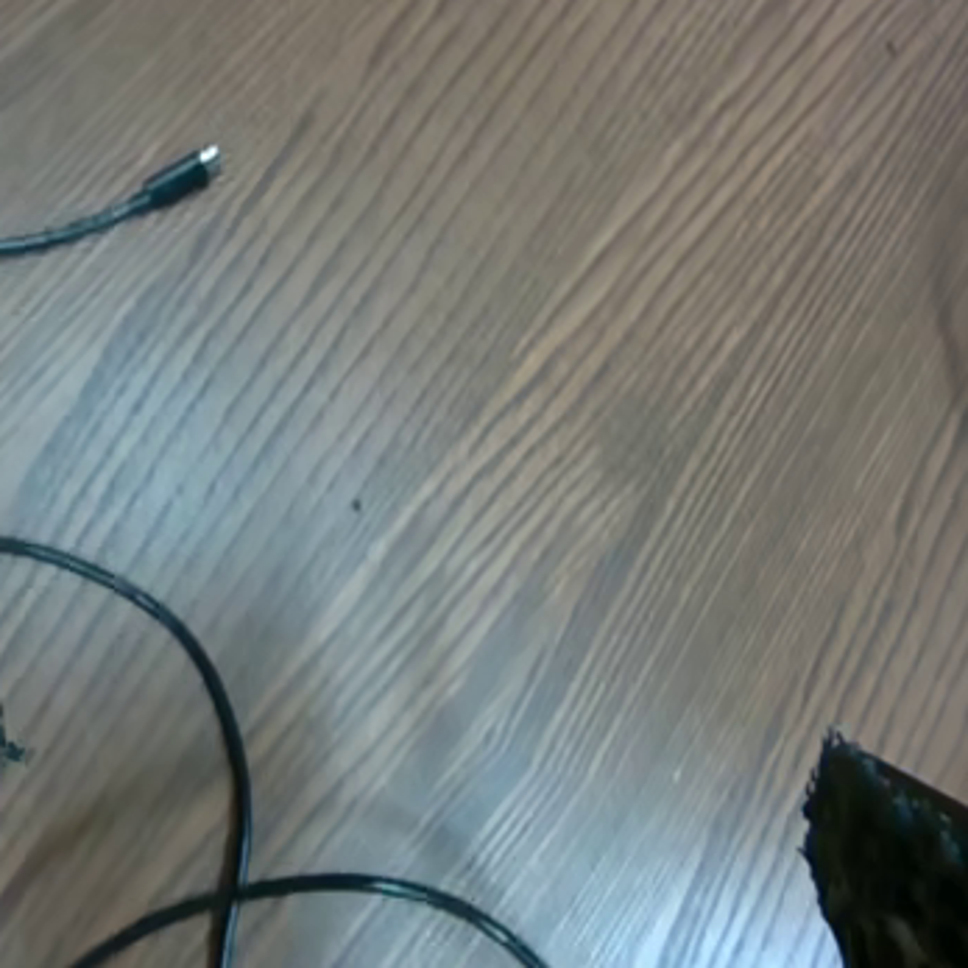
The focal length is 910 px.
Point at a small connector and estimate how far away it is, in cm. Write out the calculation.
Location: (188, 177)
Opposite edges: (142, 199), (222, 159)
Size in the image = sqrt((222 - 142)^2 + (199 - 159)^2) = 89 px
Actual size ≈ 3.3 cm
Depth = focal length * actual size / size in the image = 910 * 3.3 / 89 = 33.7 cm
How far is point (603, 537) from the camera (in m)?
0.34
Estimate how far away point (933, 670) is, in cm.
36.2
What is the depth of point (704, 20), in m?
0.39
